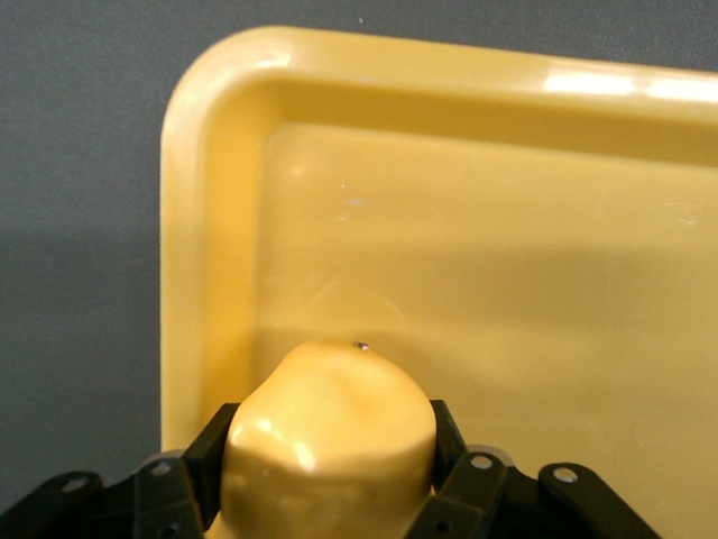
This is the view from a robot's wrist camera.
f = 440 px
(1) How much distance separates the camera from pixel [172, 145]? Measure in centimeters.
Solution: 13.5 centimeters
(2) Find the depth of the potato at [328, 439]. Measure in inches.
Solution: 4.7 inches
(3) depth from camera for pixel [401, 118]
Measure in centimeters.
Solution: 14.9 centimeters
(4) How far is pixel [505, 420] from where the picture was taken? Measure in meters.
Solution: 0.183 meters
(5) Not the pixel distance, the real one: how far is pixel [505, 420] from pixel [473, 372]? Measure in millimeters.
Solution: 26 millimeters
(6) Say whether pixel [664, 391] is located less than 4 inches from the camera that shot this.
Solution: nope
